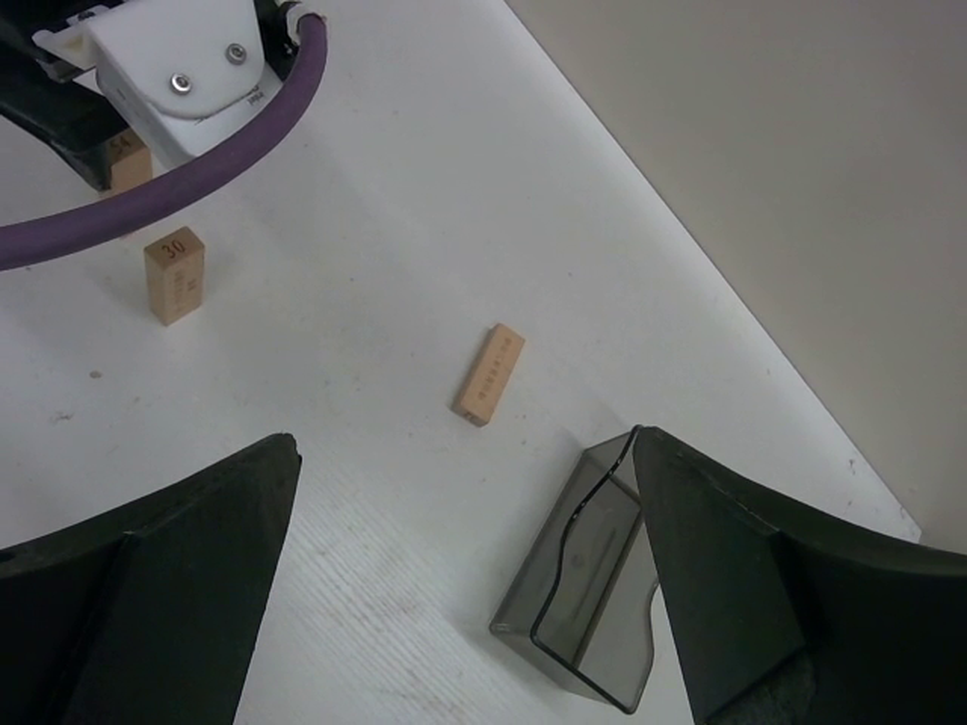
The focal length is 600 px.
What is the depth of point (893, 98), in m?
0.420
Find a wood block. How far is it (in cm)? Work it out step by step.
Pixel: (481, 391)
Edge pixels: (472, 366), (506, 383)
Apparent size = √((506 - 472)² + (383 - 366)²) = 38 px
True size ≈ 2.7 cm
Depth = focal length × true size / apparent size = 600 × 2.7 / 38 = 42.6 cm
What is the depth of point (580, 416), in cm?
46.5
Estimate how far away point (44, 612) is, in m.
0.065
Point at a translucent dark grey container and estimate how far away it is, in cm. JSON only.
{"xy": [593, 645], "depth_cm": 39.5}
